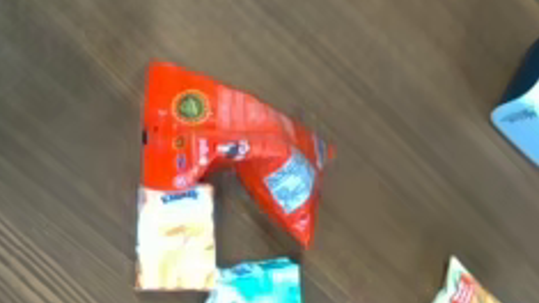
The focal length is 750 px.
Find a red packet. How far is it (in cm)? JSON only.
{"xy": [214, 129], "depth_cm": 52.9}
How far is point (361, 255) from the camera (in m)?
0.604
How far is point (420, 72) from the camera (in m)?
0.673
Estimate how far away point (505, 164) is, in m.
0.687
